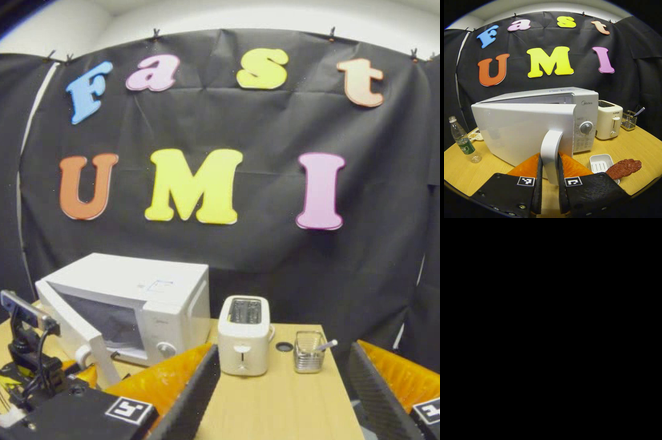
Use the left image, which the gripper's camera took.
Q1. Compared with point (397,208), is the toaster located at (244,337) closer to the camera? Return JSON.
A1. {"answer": true}

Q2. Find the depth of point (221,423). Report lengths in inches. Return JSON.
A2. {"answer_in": 15.3}

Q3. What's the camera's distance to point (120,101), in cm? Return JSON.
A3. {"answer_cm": 98.2}

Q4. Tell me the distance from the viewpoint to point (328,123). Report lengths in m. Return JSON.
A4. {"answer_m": 0.844}

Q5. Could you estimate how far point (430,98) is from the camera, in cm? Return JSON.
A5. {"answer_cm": 68.0}

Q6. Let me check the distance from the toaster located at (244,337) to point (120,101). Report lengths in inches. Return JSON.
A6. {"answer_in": 45.4}

